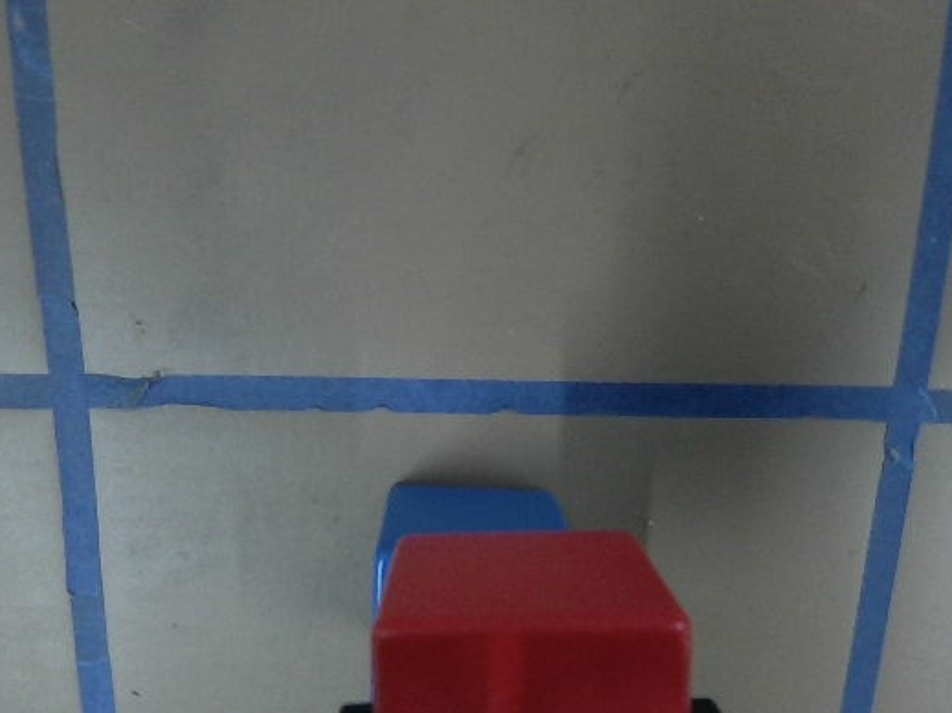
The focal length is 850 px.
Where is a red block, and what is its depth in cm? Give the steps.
Position in the image: (534, 651)
Edge pixels: (375, 705), (688, 705)
Size in the image = 688 - 375 = 313 px
Physical size ≈ 4.9 cm
Depth = focal length * physical size / size in the image = 850 * 4.9 / 313 = 13.3 cm
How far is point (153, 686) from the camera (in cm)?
26.3
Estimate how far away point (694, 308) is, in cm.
23.5
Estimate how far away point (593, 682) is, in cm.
13.1
